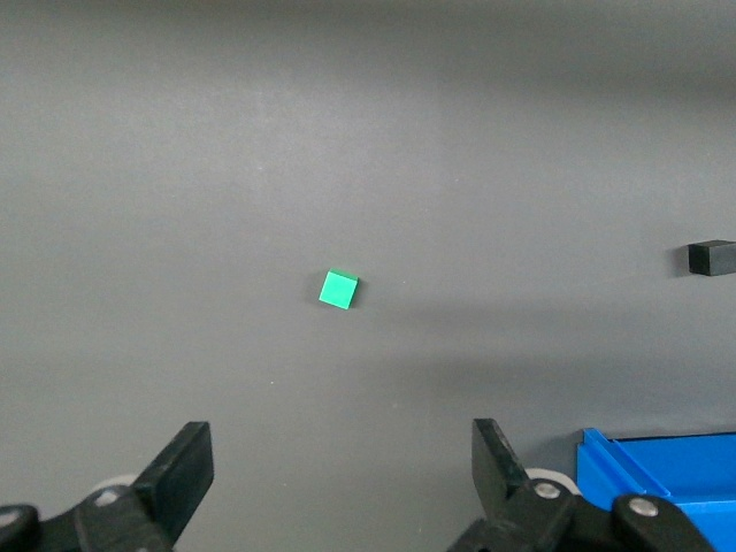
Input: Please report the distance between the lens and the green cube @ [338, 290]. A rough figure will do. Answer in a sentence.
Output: It's about 52cm away.
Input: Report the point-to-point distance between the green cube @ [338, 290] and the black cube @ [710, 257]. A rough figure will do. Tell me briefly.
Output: Best guess: 43cm.
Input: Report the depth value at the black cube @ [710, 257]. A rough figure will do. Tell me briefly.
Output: Somewhere near 51cm.
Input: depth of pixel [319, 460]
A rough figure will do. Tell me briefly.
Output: Estimated at 58cm.
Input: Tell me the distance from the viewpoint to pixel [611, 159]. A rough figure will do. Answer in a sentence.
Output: It's roughly 53cm from the lens.
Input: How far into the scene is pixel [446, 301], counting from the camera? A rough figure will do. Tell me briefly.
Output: 55cm, roughly.
